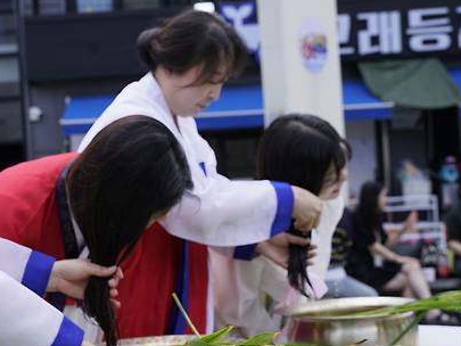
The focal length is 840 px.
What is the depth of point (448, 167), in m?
9.594
